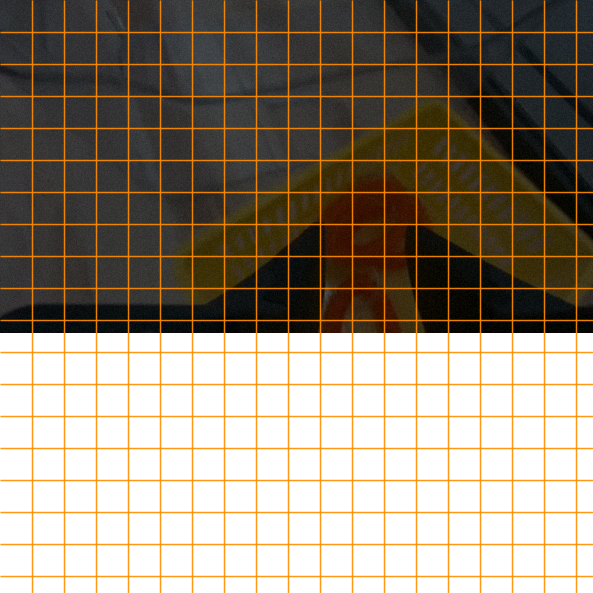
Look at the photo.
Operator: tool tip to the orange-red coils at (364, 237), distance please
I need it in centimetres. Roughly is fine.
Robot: 8
